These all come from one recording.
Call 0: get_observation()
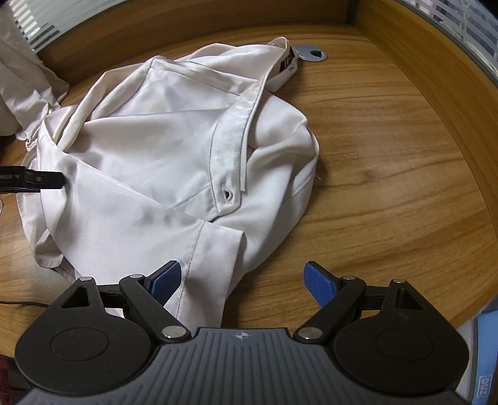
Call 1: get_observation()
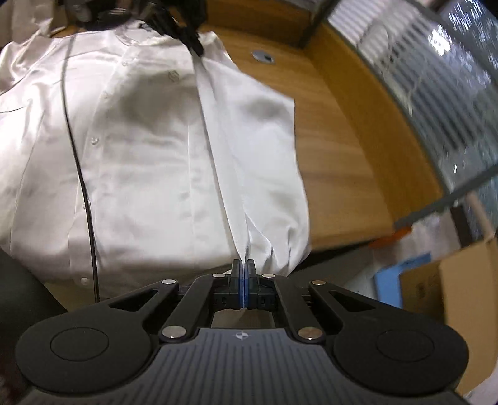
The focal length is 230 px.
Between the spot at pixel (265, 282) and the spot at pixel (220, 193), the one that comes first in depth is the spot at pixel (265, 282).
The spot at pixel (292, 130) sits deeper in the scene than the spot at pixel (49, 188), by 14 cm.
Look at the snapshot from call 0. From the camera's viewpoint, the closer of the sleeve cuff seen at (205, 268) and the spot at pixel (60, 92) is the sleeve cuff seen at (205, 268).
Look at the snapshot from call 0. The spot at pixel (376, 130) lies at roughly 22 cm from the camera.
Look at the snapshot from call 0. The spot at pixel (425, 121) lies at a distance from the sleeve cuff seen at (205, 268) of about 32 cm.
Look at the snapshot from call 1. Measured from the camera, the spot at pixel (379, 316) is 5 cm away.
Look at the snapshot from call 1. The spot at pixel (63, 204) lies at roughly 18 cm from the camera.
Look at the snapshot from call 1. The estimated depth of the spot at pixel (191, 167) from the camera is 25 cm.
